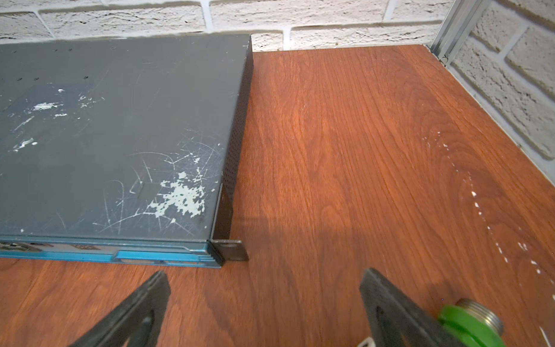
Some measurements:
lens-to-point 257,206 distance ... 188 mm.
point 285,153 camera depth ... 224 mm.
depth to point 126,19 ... 347 mm.
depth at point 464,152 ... 223 mm.
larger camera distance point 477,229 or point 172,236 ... Point 477,229.
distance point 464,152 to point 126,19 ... 546 mm.
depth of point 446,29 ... 355 mm.
